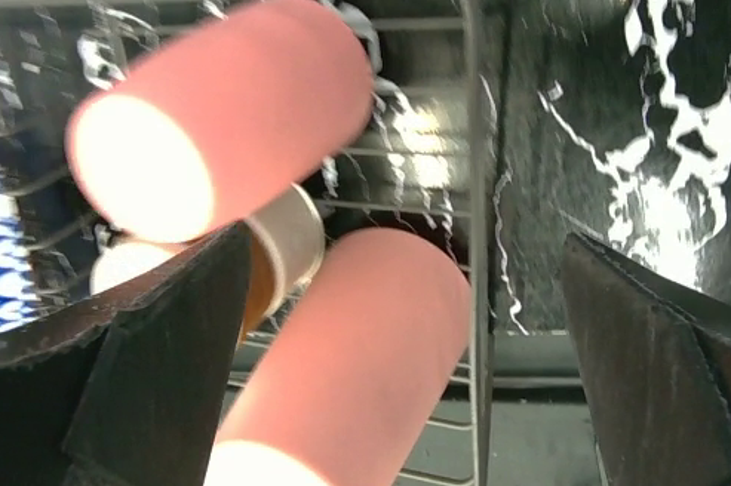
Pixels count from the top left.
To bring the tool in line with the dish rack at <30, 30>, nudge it left.
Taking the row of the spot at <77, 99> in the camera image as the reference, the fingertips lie below it.
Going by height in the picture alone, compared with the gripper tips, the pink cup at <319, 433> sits lower.
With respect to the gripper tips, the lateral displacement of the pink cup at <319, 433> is 27 mm to the left.
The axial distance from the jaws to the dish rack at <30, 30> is 222 mm.
